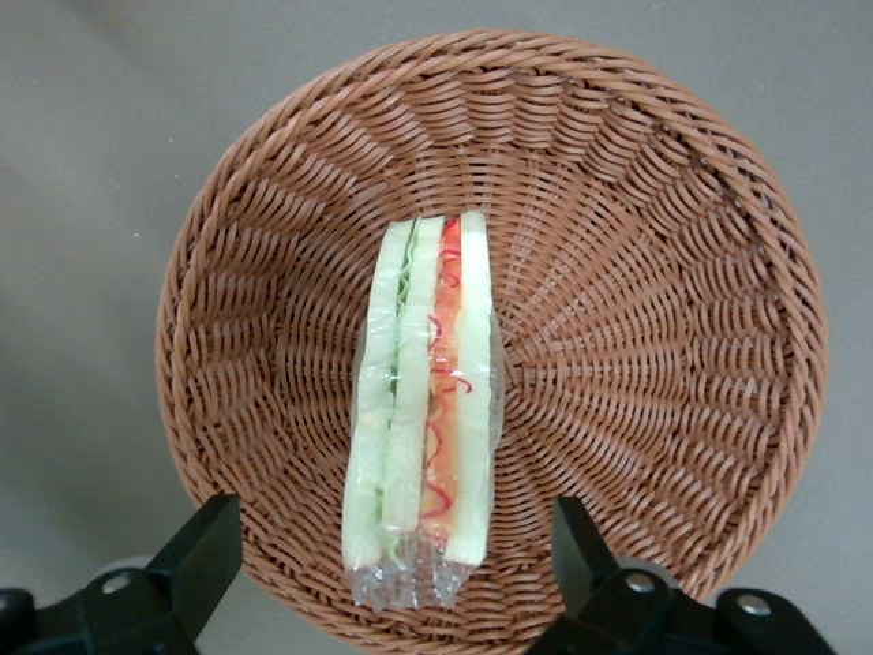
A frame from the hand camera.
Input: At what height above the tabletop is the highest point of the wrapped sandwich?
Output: Roughly 0.133 m
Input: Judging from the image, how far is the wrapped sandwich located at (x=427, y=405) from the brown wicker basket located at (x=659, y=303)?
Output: Roughly 0.139 m
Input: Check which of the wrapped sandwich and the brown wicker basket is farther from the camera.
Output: The brown wicker basket
